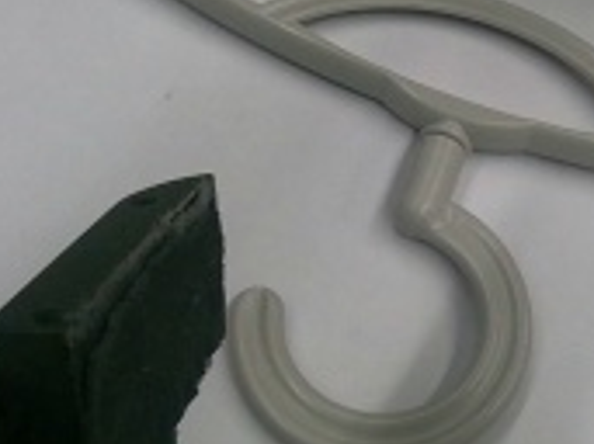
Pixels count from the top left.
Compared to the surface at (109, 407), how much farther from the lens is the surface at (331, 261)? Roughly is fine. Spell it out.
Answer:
one hundred three millimetres
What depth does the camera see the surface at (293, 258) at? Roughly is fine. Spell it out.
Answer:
one hundred seventy-eight millimetres
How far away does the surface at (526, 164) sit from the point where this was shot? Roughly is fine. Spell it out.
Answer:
one hundred ninety millimetres
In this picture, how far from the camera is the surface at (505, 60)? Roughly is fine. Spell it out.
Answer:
two hundred seven millimetres
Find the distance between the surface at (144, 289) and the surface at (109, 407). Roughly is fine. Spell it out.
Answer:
twelve millimetres
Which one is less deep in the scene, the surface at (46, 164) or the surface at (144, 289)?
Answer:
the surface at (144, 289)
